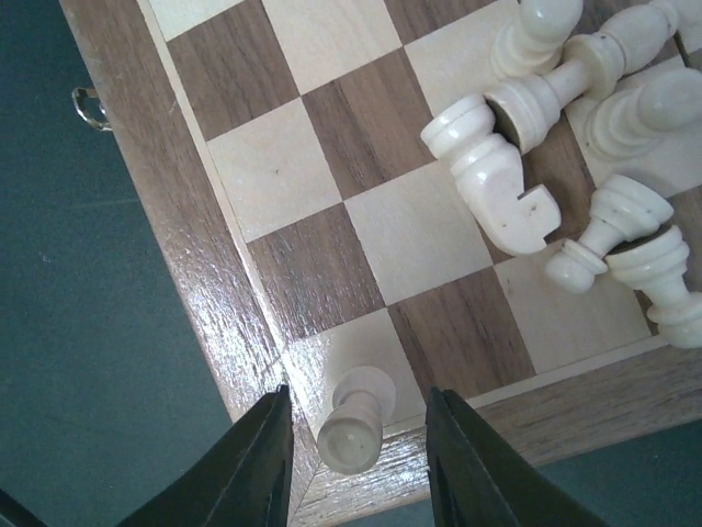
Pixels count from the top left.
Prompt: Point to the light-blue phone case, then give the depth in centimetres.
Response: No light-blue phone case in this image

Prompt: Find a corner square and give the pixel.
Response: <315, 372>

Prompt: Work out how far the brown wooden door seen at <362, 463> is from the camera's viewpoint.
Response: Not in this picture

